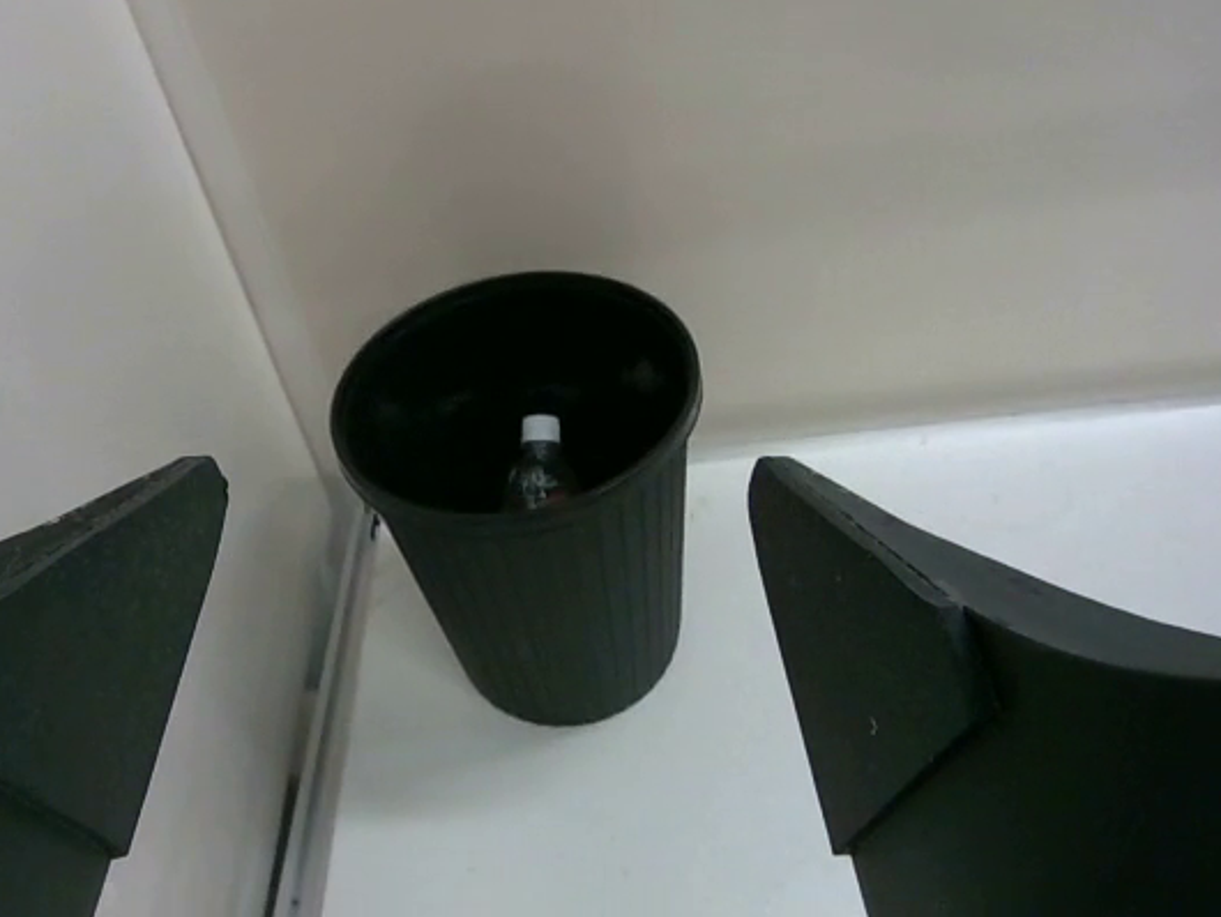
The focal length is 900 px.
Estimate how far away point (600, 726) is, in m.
0.674
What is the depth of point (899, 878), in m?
0.095
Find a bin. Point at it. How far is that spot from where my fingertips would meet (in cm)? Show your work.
Where the fingertips would meet: at (497, 477), depth ≈ 14.9 cm
Bin: at (551, 597), depth ≈ 54.8 cm
Forward = object depth - fingertip depth = 54.8 - 14.9 = 39.9 cm
Right of the fingertips ≈ 1.7 cm
Down from the fingertips ≈ 11.7 cm
Straight-line distance = sqrt(forward^2 + right^2 + down^2) = sqrt(39.9^2 + 1.7^2 + 11.7^2) = 41.6 cm
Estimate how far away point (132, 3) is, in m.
0.624
